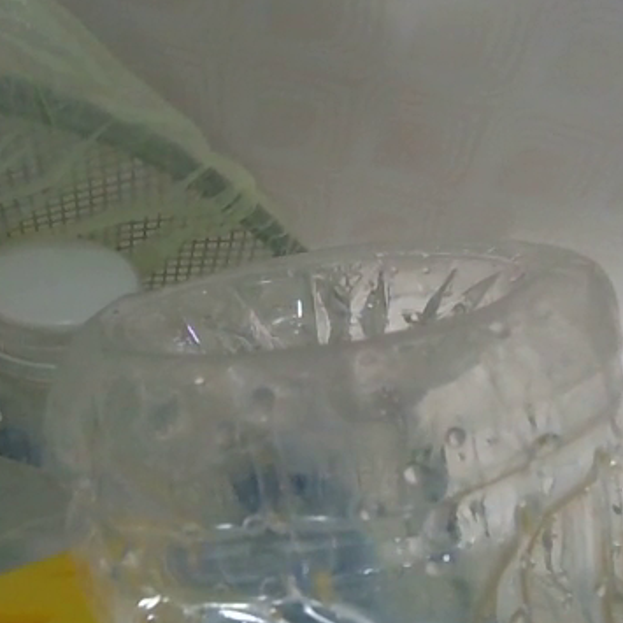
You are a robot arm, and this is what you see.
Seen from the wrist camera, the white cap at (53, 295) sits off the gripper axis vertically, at 7mm up.
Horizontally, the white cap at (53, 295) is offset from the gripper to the left.
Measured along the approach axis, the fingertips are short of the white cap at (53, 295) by 78mm.
